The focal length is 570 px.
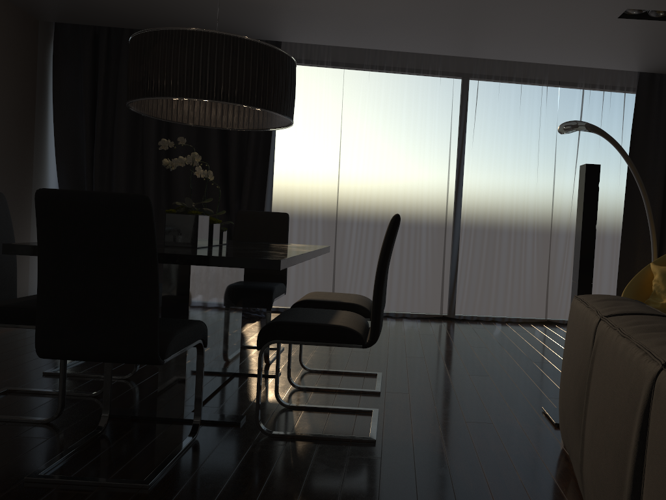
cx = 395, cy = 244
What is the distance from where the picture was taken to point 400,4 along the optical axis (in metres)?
4.10

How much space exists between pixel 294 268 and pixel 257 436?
3.32 m

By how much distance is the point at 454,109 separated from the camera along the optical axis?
18.8ft

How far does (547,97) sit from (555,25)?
155 cm

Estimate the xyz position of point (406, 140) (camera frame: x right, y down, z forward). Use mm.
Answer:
(102, -1027, 5653)

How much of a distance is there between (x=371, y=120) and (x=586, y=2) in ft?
7.81

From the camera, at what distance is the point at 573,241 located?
19.3ft

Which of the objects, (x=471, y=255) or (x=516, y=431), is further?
(x=471, y=255)

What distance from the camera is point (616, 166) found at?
588 centimetres

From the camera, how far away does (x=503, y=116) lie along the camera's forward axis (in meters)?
5.77

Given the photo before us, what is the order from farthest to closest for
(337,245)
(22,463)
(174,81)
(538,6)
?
(337,245) → (538,6) → (174,81) → (22,463)

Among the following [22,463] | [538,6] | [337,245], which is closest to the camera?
[22,463]

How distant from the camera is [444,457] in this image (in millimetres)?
2290

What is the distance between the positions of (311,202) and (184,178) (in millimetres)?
1194

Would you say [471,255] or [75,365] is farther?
[471,255]

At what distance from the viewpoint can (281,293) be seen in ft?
12.4

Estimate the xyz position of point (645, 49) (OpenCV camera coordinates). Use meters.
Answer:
(2.08, -1.62, 4.76)

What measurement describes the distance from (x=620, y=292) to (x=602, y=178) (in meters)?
1.19

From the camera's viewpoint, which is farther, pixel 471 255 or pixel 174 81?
pixel 471 255

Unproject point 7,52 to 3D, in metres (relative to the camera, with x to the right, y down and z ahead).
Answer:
(-3.06, -1.51, 4.51)

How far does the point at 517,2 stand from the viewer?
13.0 ft

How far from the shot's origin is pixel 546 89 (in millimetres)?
5774

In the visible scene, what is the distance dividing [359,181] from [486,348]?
2.13m
